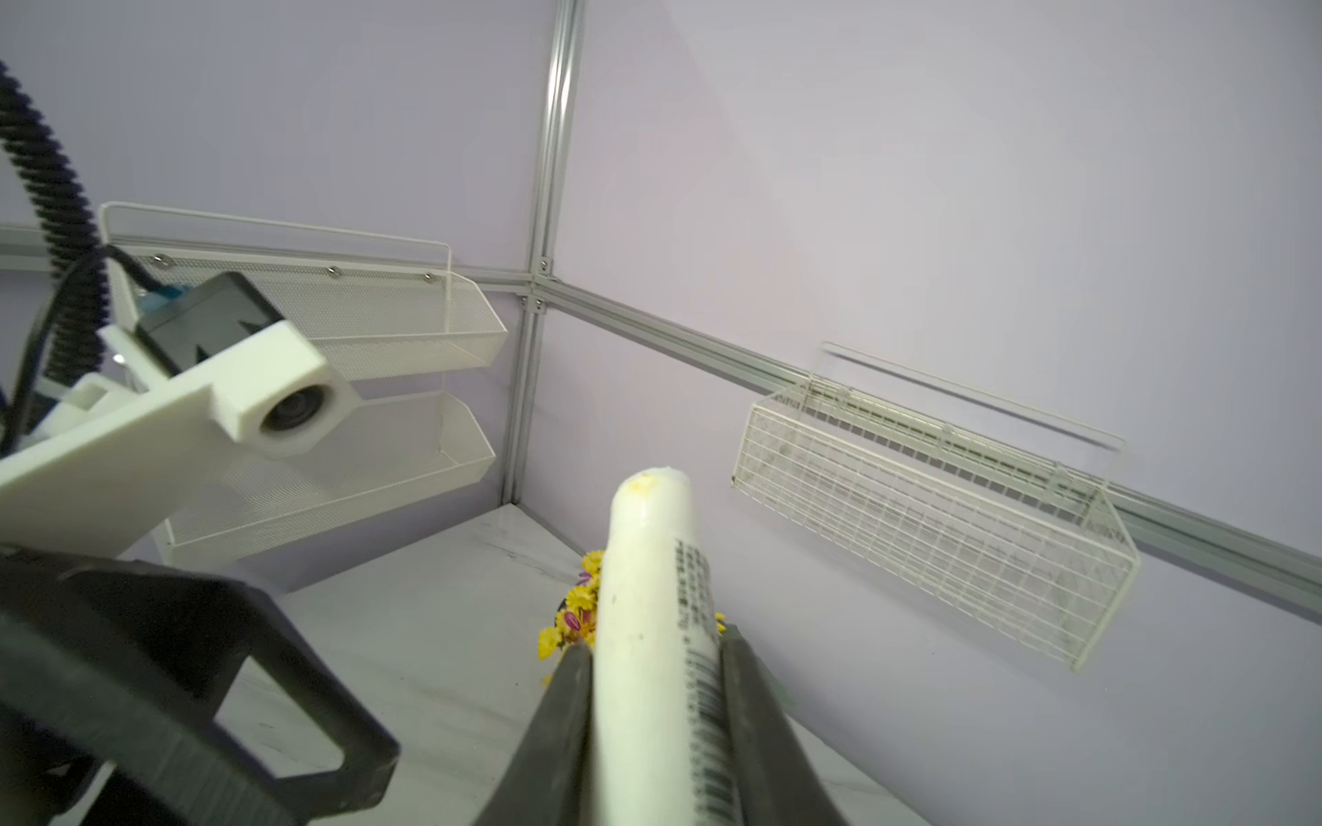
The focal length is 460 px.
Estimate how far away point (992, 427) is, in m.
0.44
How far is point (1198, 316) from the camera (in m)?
0.36
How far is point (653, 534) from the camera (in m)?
0.10
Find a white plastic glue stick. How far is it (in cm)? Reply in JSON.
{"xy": [658, 741], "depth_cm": 6.8}
